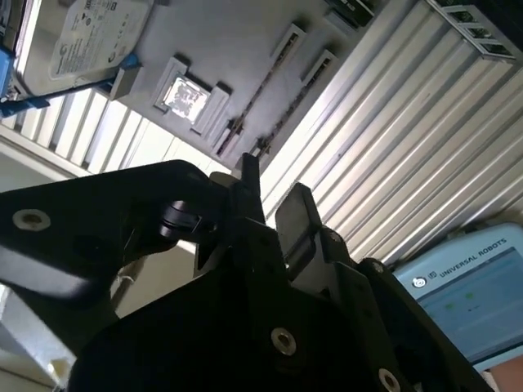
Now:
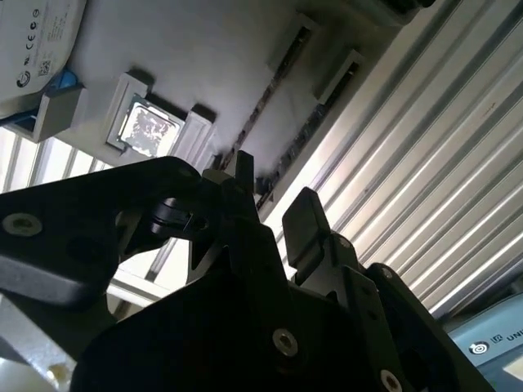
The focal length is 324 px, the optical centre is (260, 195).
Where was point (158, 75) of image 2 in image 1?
[195, 59]
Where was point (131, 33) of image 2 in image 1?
[179, 30]
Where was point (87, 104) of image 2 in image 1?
[142, 78]
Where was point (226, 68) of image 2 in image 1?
[241, 57]
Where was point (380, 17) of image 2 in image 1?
[347, 29]
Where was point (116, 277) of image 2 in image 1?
hidden
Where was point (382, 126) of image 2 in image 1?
[349, 105]
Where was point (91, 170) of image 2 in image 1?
[139, 125]
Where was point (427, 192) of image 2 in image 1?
[383, 157]
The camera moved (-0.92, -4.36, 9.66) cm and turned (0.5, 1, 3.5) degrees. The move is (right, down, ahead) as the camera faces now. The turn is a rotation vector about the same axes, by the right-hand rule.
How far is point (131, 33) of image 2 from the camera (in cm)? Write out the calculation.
Match in image 1: (179, 30)
Lens distortion: small
Corrected for the turn = (179, 30) rotated by (-0.5, -1, -3.5) degrees = (163, 38)
Shift in x = 163 - 131 = 32 px
Pixels from centre = 163 - 260 = -97 px
Depth = (focal length * move right - pixels from centre * move ahead) / shift = (324 * (-0.92) - (-97) * 9.66) / 32 = (-298.08 - (-937.02)) / 32 = 638.94 / 32 = 20.0 cm
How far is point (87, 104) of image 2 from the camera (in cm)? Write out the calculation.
Match in image 1: (142, 78)
Lens distortion: small
Corrected for the turn = (142, 78) rotated by (-0.5, -1, -3.5) degrees = (129, 88)
Shift in x = 129 - 87 = 42 px
Pixels from centre = 129 - 260 = -131 px
Depth = (focal length * move right - pixels from centre * move ahead) / shift = (324 * (-0.92) - (-131) * 9.66) / 42 = (-298.08 - (-1265.46)) / 42 = 967.38 / 42 = 23.0 cm
